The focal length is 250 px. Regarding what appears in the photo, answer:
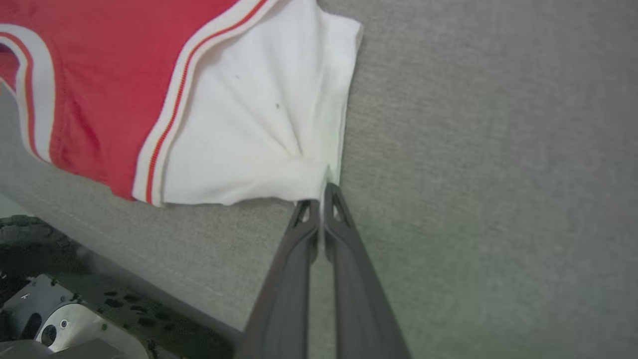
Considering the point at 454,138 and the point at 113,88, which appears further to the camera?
the point at 113,88

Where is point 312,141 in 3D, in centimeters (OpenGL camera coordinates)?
(-0.2, 1.9, -12.8)

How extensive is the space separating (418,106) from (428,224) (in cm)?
6.1

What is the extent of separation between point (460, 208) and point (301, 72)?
108 millimetres

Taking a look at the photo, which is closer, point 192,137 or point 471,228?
point 471,228

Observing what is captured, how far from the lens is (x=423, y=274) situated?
119 millimetres

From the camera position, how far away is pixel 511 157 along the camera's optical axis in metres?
0.12

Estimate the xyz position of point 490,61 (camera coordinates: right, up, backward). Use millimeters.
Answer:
(97, 64, -134)

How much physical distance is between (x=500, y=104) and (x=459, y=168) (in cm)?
4.3

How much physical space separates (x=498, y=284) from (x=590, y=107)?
0.361 feet

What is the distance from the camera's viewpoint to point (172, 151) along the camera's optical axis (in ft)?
0.46

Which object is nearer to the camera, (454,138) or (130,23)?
(454,138)

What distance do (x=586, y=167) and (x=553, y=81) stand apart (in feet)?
0.17

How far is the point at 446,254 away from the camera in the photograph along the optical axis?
117mm

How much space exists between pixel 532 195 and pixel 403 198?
0.208ft

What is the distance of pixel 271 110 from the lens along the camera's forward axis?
131mm

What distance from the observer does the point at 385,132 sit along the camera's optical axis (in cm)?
12.9

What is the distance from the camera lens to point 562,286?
110mm

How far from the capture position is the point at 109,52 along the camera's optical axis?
15.1 centimetres

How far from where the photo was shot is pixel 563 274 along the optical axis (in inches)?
4.35

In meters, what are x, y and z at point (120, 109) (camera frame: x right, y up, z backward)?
(-0.120, 0.041, -0.146)
